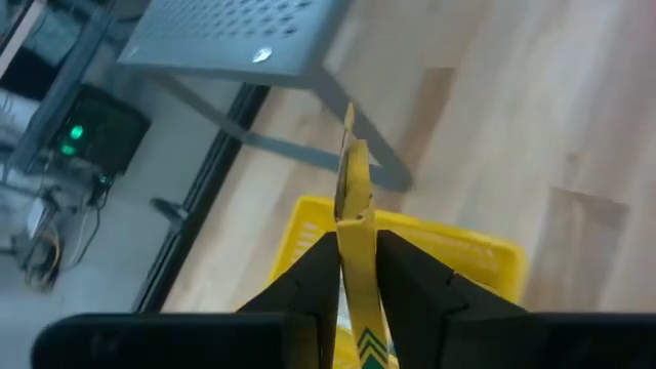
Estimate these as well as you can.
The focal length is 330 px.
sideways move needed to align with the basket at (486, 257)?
2.8 in right to line up with the basket.
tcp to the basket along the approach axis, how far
Estimated 2.1 in.
